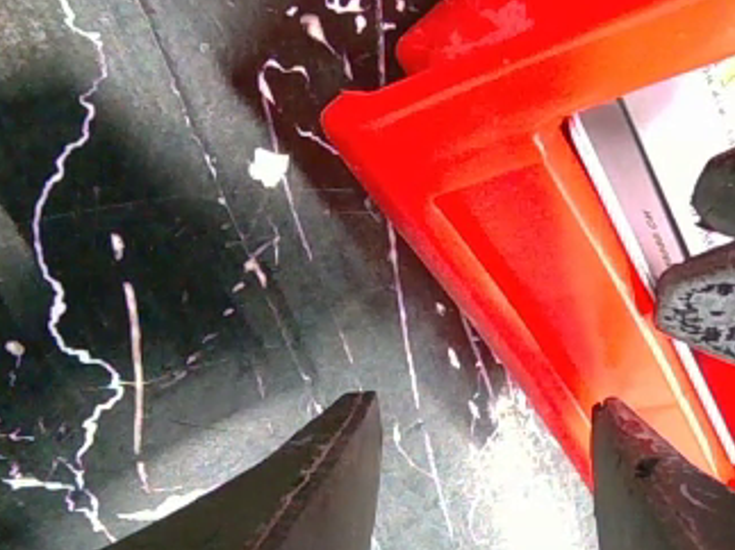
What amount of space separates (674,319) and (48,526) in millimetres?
102

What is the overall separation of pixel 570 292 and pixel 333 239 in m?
0.04

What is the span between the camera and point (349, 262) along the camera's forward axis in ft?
0.52

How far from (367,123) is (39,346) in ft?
0.19

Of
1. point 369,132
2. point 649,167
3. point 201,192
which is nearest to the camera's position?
point 369,132

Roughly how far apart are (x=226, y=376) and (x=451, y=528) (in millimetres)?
68

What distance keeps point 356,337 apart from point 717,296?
2.69 inches

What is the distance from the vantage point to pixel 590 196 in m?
0.12

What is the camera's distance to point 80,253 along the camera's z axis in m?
0.14

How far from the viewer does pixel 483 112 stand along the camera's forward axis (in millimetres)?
113

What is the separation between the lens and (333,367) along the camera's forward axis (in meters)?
0.16

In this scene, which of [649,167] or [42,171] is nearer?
[42,171]

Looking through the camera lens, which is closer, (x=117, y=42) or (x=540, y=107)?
(x=540, y=107)

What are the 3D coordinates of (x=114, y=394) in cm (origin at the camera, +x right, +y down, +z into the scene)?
(-3.9, 1.9, 14.4)

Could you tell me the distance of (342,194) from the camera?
0.511 feet

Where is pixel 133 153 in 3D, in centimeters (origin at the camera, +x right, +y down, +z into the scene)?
(-3.4, -1.8, 13.6)

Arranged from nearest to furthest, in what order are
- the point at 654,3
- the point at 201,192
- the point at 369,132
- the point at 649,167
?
the point at 654,3 < the point at 369,132 < the point at 201,192 < the point at 649,167

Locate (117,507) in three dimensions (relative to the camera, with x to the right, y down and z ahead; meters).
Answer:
(-0.040, 0.038, 0.150)

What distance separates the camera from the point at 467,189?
123mm

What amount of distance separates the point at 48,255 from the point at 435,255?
5.5 centimetres

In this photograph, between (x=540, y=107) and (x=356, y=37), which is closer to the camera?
(x=540, y=107)

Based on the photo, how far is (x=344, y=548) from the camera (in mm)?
120

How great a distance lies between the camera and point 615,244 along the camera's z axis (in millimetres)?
127
